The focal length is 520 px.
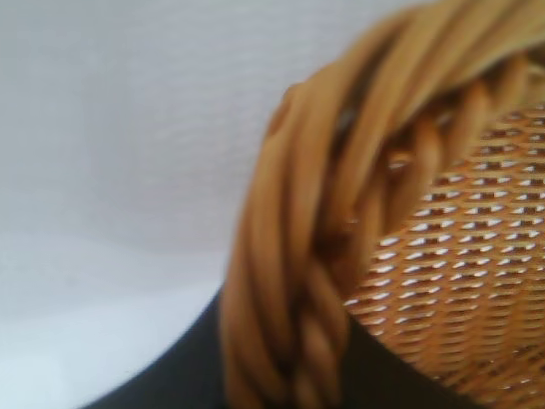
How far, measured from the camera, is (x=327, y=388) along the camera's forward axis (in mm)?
72

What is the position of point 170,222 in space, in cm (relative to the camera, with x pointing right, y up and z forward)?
(-4.3, -0.8, 21.6)

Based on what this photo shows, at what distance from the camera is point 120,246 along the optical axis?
0.21 m

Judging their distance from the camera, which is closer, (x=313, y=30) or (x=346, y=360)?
(x=346, y=360)

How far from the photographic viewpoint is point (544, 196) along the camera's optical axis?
0.18 metres

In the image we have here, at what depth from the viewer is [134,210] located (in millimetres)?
208

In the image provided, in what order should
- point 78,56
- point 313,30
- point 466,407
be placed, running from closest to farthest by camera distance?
point 466,407 < point 78,56 < point 313,30

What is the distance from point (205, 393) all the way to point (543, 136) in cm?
14.4

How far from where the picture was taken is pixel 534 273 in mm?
188

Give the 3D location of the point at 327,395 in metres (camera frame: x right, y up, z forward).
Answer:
(0.008, -0.026, 0.070)

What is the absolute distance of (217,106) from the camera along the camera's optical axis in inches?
7.92

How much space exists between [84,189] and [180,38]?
0.07m

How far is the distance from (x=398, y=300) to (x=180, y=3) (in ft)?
0.42

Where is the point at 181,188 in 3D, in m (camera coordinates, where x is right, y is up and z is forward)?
(-0.037, 0.007, 0.211)

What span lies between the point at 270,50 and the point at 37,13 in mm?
81

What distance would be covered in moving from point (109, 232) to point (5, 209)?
0.124 ft

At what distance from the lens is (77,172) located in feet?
0.63

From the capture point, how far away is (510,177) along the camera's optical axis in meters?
0.17

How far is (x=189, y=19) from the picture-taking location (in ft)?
0.60

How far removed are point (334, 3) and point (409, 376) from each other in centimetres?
16.2

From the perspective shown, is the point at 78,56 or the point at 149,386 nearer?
the point at 149,386

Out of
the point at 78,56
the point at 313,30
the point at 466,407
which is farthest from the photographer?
the point at 313,30
